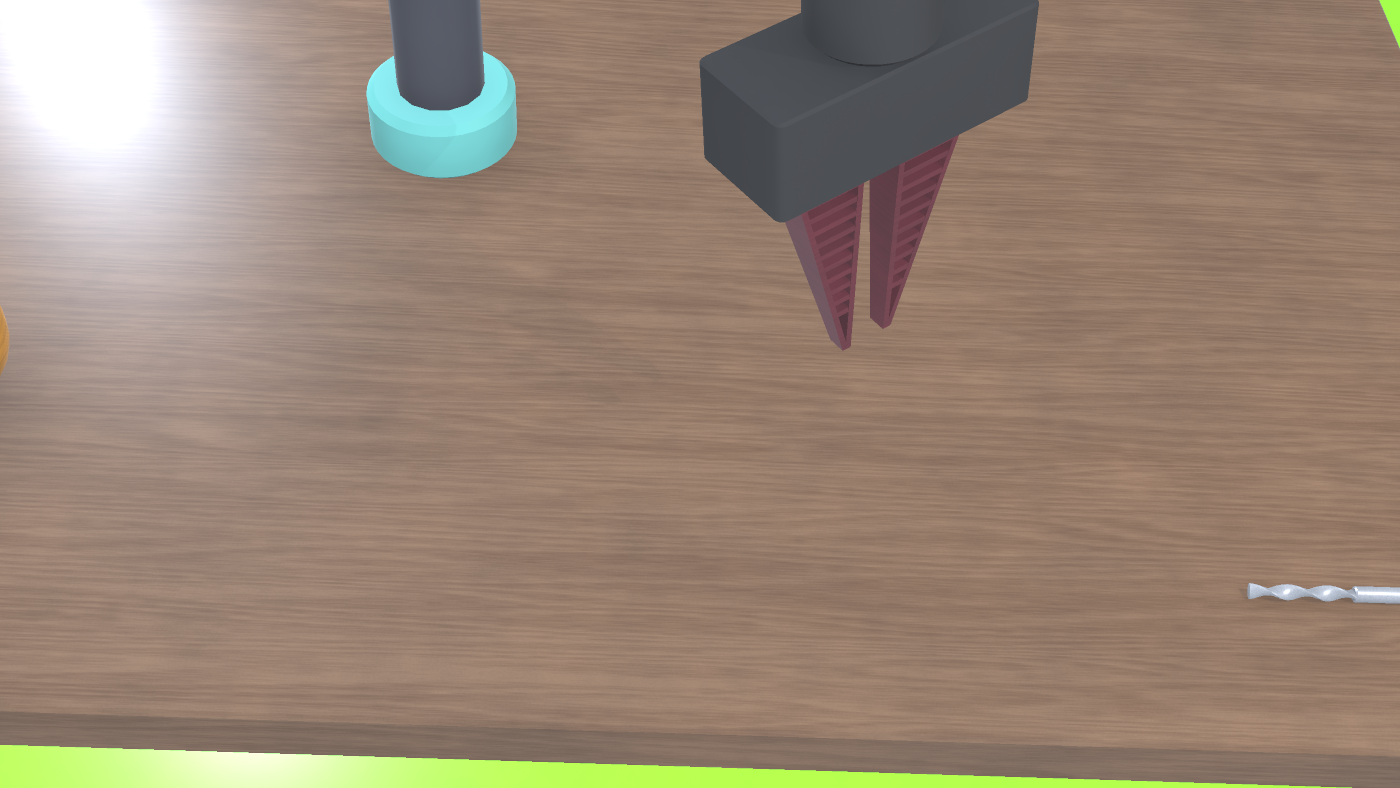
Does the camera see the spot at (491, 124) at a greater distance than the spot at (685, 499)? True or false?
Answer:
True
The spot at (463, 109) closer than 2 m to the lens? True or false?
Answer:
True
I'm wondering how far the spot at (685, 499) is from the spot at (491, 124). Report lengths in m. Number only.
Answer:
0.242
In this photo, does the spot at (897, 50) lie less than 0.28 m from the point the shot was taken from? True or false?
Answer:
False
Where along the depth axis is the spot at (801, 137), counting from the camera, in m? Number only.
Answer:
0.581
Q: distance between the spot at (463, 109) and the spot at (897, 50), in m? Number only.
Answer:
0.358
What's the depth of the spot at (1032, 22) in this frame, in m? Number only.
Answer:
0.617
